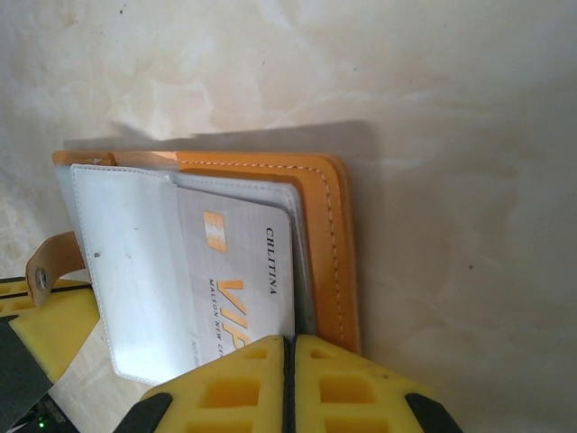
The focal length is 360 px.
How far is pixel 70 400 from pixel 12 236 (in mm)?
168

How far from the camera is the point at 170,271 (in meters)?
0.120

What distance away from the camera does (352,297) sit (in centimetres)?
8.4

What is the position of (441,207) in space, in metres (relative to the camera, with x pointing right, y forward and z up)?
(0.030, 0.069, 0.002)

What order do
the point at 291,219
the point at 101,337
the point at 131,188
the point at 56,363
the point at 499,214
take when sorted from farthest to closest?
the point at 101,337 → the point at 56,363 → the point at 131,188 → the point at 291,219 → the point at 499,214

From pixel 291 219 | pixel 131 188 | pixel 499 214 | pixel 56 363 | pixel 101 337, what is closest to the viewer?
pixel 499 214

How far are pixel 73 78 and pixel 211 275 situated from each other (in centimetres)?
10.8

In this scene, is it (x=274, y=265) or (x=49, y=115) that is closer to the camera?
(x=274, y=265)

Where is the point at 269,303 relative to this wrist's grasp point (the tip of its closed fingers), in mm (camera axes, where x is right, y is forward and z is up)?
(-6, 1, 13)

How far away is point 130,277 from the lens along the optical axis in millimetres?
135

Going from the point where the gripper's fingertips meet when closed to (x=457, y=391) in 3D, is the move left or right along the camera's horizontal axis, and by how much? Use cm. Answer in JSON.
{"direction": "right", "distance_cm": 3.7}

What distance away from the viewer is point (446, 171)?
6.6 cm

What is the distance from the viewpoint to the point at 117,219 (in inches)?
5.01

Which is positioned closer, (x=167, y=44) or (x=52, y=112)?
(x=167, y=44)

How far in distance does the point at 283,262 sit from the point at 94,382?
256mm

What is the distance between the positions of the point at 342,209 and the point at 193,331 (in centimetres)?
7.5

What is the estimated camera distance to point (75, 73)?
144mm

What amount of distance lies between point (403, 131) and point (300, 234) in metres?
0.032

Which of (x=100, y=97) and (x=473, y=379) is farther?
(x=100, y=97)

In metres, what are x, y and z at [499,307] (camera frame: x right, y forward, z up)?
(0.040, 0.067, -0.017)

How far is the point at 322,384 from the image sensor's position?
7.0 centimetres

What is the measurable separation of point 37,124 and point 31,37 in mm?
45

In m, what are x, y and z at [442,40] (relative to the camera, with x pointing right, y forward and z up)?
(0.026, 0.060, 0.031)

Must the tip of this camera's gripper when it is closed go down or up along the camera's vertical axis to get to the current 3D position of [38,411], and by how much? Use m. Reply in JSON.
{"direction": "down", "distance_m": 0.179}

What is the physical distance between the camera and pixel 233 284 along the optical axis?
10.1 cm

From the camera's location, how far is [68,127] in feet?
0.533

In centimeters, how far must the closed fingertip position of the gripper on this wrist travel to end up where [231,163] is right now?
5.3
